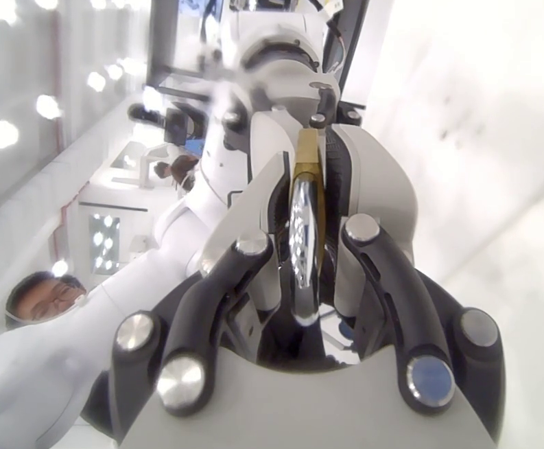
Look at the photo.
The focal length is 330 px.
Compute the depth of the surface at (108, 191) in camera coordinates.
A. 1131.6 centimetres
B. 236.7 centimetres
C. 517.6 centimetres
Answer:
C. 517.6 centimetres
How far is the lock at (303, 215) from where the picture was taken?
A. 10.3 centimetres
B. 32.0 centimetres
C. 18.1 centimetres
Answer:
A. 10.3 centimetres
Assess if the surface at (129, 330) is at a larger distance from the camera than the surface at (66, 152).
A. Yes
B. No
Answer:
B. No
